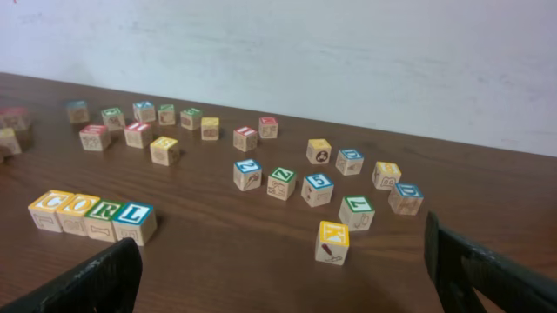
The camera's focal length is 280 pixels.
1. How far away along the pointing direction is the yellow block seen at (333, 230) from the gripper fingertips (cm)? Answer in JSON.
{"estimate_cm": 16.8}
2. Report the distance the blue-faced cube seen at (406, 196) lies ahead of the fingertips along the gripper's heading. In cm, please. Answer in JSON.
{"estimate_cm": 23.8}
3. How far do the fingertips need to slide left or right to match up with the yellow block seen at (333, 230) (cm)? Answer in JSON. Count right as positive.
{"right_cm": 6.0}
4. how much to nudge the hand left or right for the blue-faced cube seen at (406, 196)
In cm, please. Answer in JSON. Positive means right.
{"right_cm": 16.8}
